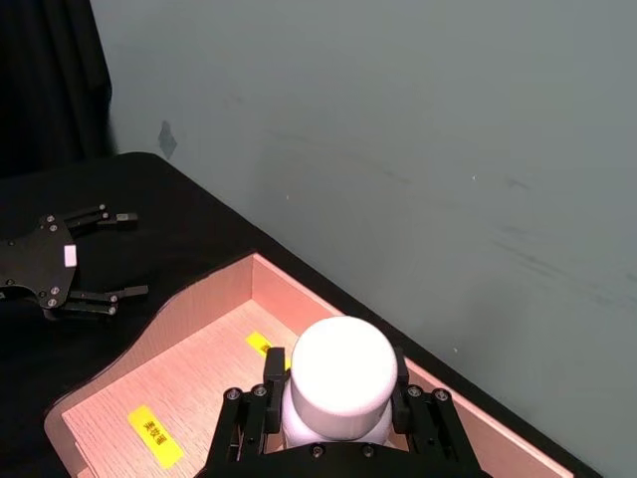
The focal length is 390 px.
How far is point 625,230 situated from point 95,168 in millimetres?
779

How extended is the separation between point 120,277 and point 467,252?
416 millimetres

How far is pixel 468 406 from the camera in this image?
9.82 inches

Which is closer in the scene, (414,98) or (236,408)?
(236,408)

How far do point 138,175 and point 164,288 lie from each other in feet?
1.037

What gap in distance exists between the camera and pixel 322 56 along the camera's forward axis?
42.7 centimetres

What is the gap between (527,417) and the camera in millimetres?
414

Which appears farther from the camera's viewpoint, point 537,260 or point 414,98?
point 414,98

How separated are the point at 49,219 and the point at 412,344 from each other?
0.405m

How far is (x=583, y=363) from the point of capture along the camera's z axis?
1.160ft

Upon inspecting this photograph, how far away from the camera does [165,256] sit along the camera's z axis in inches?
21.43

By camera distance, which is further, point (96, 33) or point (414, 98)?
point (96, 33)

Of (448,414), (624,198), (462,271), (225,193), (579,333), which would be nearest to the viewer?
(448,414)

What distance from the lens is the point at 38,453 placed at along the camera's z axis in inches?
12.60

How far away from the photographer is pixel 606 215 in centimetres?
29.9

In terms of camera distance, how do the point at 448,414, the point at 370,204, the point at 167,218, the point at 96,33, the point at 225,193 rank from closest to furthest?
the point at 448,414 < the point at 370,204 < the point at 167,218 < the point at 225,193 < the point at 96,33

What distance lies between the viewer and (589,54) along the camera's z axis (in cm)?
27.0

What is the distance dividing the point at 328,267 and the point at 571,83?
0.355 m

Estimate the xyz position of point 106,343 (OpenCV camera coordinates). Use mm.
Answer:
(-225, 111, 415)

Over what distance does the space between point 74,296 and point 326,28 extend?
35.0 centimetres

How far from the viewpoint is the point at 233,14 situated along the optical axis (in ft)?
1.638

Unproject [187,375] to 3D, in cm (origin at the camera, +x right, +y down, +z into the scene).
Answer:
(-10.0, 10.6, 30.3)

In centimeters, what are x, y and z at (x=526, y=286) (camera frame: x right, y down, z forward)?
(19.6, 4.4, 36.4)
